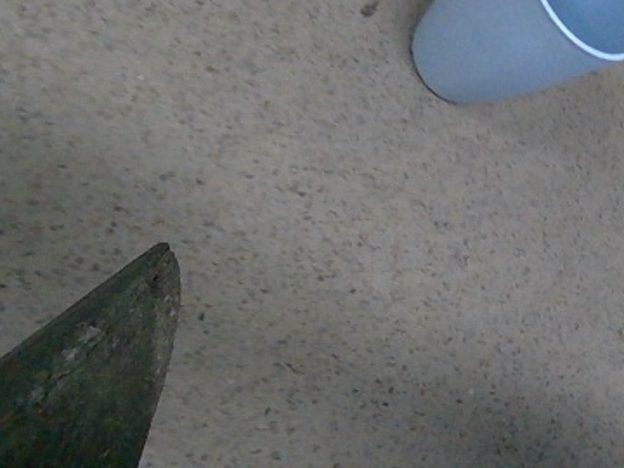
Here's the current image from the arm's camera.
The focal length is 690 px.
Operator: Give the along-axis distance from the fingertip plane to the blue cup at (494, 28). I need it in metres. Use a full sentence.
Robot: In the pointing direction, the distance still to close between the jaws and the blue cup at (494, 28) is 0.20 metres.
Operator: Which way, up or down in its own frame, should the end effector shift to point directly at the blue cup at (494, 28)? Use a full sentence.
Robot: In the end effector's frame, pointing straight at the blue cup at (494, 28) requires the gripper to move down.
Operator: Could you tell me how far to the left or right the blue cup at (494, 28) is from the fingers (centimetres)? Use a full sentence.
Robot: The lateral offset of the blue cup at (494, 28) from the gripper fingertips is 3 centimetres to the right.
